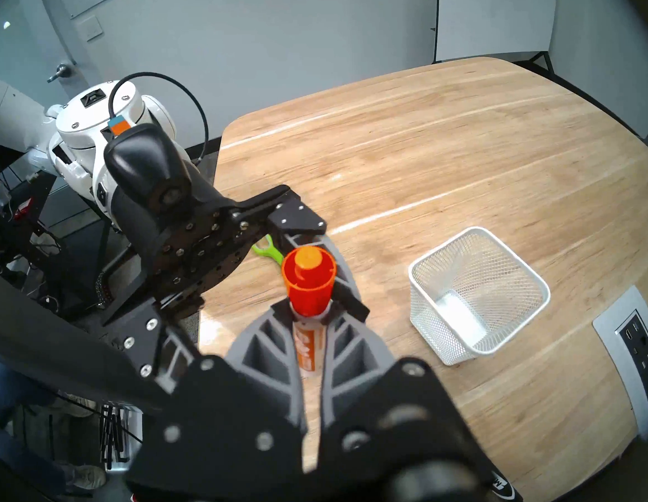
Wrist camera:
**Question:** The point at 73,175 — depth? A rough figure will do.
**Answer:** Around 19 cm.

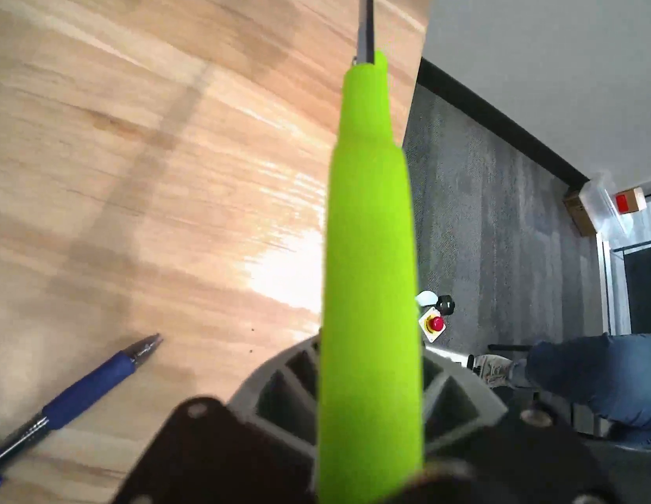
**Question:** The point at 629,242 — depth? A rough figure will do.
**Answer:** Around 188 cm.

